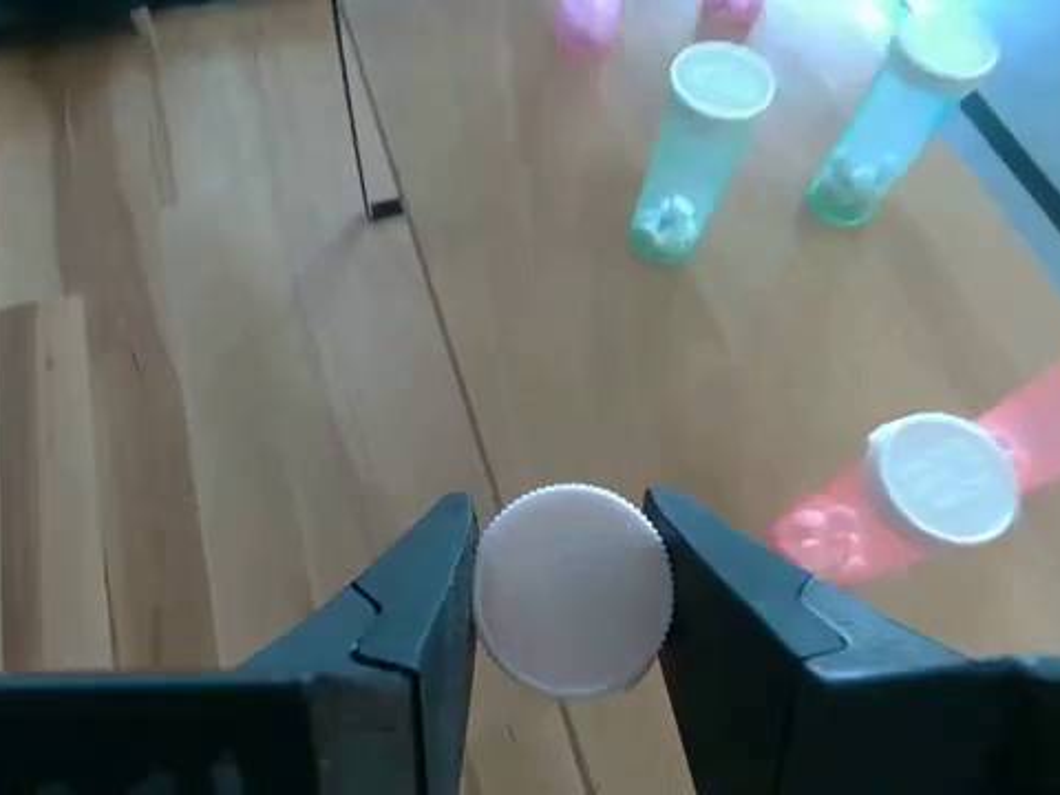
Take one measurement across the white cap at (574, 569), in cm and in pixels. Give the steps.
Actual size ≈ 2.6 cm
Opposite edges: (574, 484), (574, 696)
Apparent size = 696 - 484 = 212 px
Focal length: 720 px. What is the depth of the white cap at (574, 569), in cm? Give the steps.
Distance = focal length × actual size / apparent size = 720 × 2.6 / 212 = 8.8 cm
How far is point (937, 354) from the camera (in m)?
0.222
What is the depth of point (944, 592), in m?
0.191
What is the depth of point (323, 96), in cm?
45.2
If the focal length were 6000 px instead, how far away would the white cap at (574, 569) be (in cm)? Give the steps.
Distance = focal length × actual size / apparent size = 6000 × 2.6 / 212 = 73.6 cm
